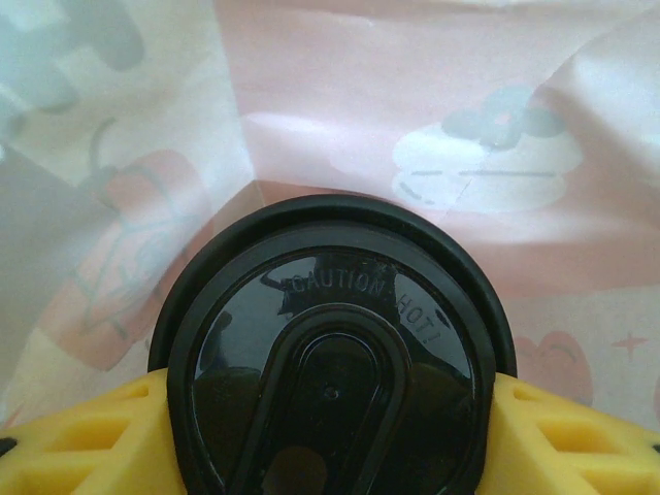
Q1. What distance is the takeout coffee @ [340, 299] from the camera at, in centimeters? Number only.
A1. 8.5

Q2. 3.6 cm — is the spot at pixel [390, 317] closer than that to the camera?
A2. no

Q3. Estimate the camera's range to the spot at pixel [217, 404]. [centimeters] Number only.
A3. 8.3

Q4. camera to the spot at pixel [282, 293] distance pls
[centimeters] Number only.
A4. 8.5

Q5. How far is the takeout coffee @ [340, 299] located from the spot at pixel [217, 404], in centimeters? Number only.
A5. 3.3

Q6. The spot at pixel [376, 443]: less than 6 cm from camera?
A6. no

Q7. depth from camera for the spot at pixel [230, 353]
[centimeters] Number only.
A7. 8.4

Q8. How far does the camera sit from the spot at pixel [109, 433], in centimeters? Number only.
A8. 7.0

